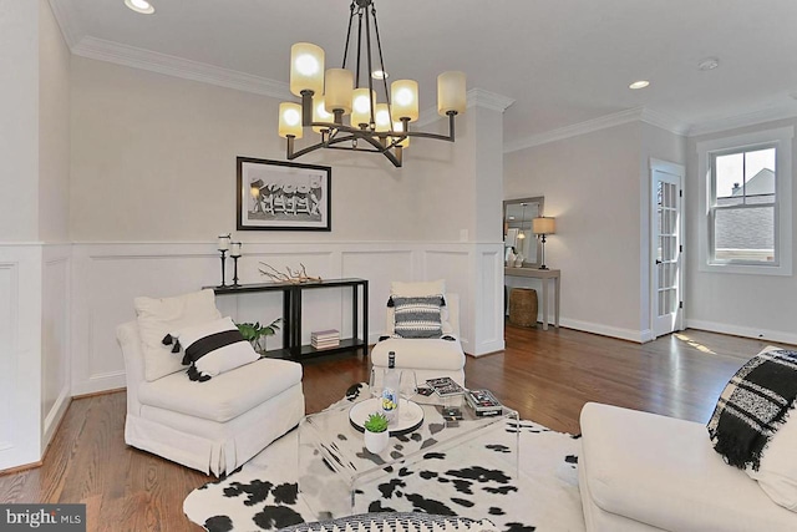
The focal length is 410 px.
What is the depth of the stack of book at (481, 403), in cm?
210.0
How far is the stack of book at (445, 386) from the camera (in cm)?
235.9
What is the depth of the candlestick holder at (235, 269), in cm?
372.1
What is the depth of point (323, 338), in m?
4.059
